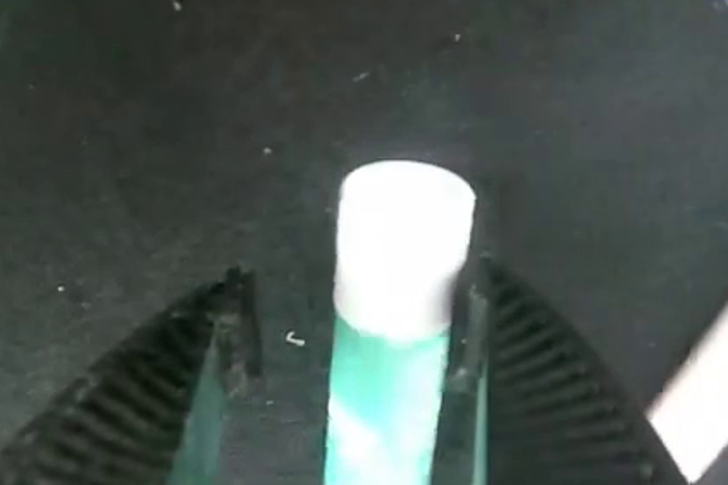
the white cap at <407, 212> distance from lens	12.5 cm
the white cap at <407, 212> breadth	2.1 cm
